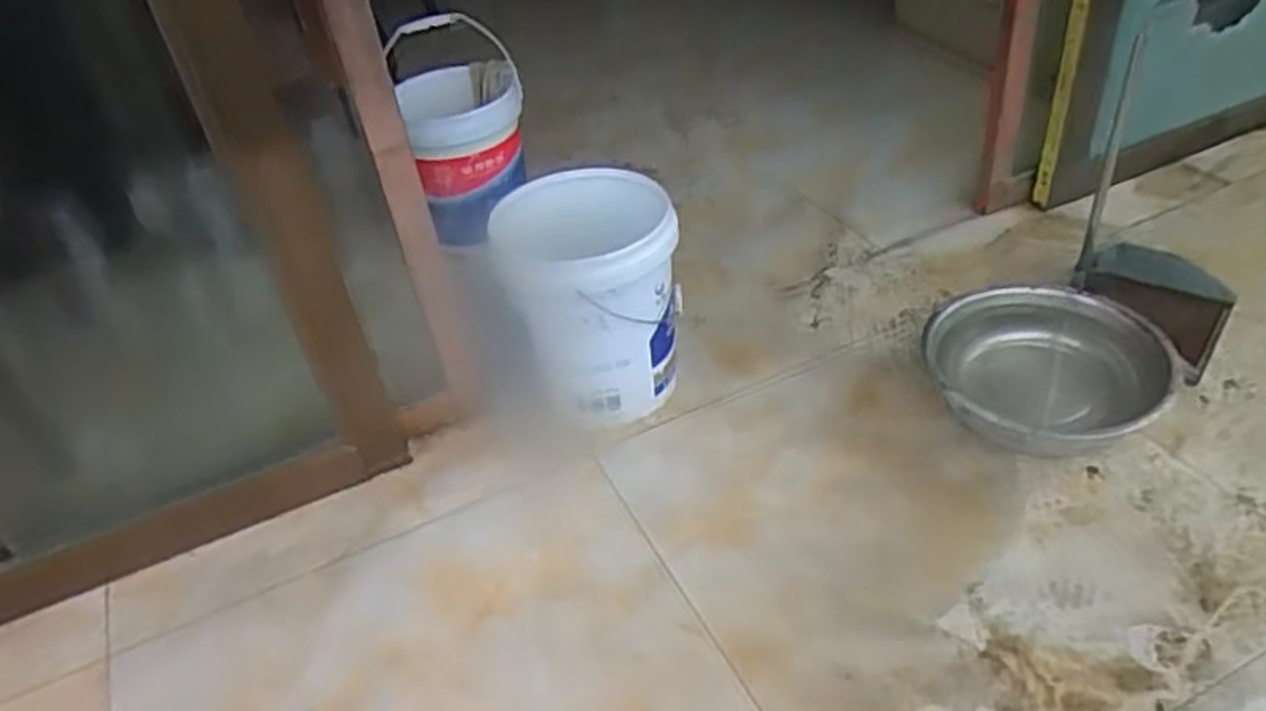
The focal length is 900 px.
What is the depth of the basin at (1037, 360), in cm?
147.6
